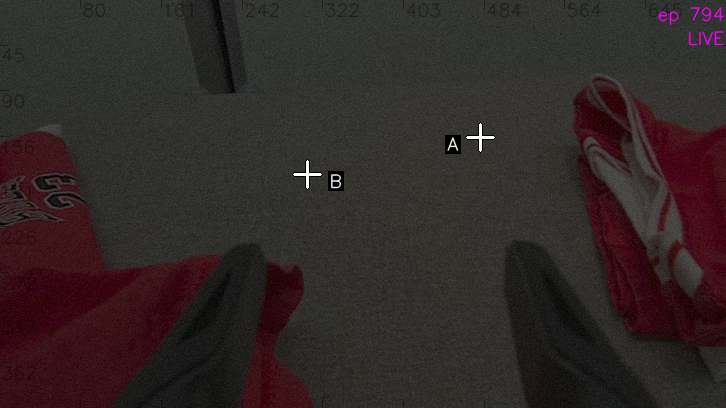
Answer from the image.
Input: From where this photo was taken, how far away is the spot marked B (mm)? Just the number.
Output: 333
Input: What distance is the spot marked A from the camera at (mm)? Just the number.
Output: 365
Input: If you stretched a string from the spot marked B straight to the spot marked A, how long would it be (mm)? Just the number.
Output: 110
